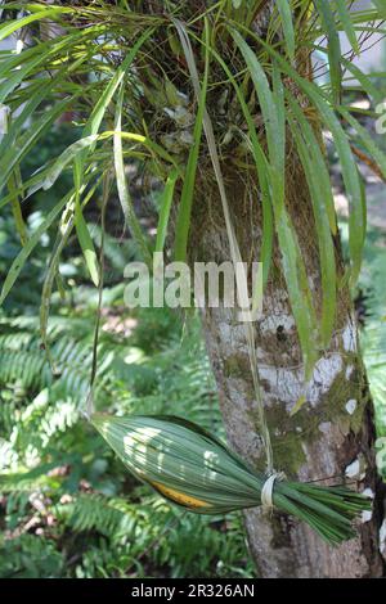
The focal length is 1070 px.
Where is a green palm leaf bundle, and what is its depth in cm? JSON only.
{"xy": [220, 473], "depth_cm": 133.6}
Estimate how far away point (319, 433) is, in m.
1.556
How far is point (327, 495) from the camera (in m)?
1.322
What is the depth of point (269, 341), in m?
1.498
